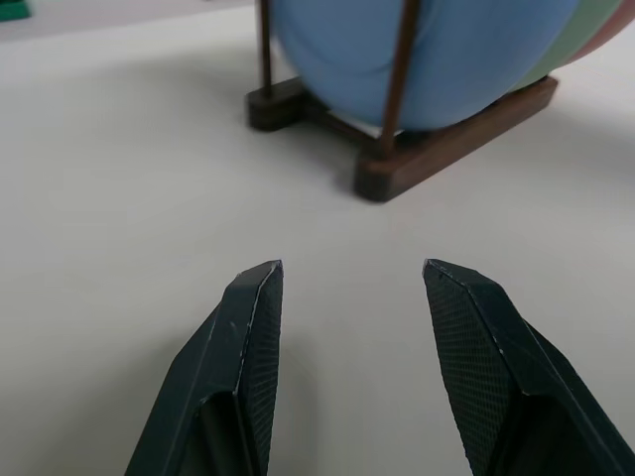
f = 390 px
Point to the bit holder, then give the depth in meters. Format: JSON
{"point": null, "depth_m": null}
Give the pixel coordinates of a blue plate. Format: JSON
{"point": [427, 50]}
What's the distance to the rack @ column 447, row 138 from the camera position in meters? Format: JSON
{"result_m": 0.22}
